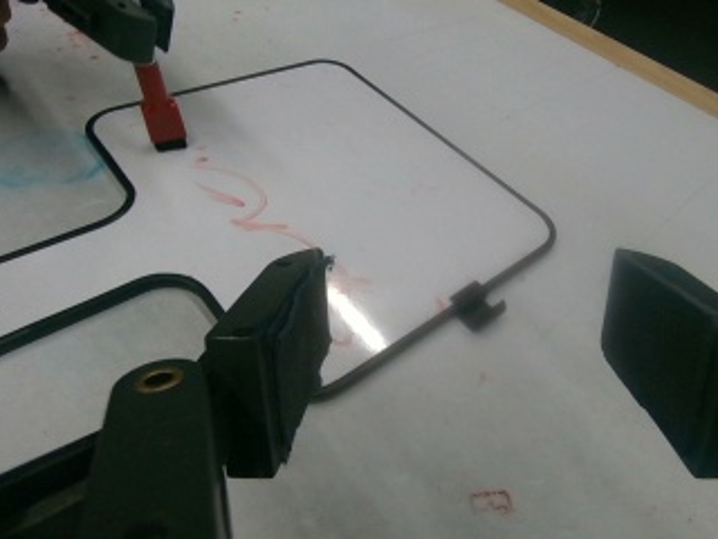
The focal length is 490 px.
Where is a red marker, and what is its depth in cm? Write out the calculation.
Pixel: (160, 106)
Edges: (142, 112), (176, 101)
Span in the image = √((176 − 142)² + (112 − 101)²) = 36 px
Physical span ≈ 1.6 cm
Depth = focal length × physical span ÷ span in the image = 490 × 1.6 ÷ 36 = 21.8 cm
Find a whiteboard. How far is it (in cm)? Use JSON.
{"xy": [310, 167], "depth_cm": 25.1}
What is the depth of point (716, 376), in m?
0.07
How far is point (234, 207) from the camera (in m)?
0.22
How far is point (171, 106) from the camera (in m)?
0.23
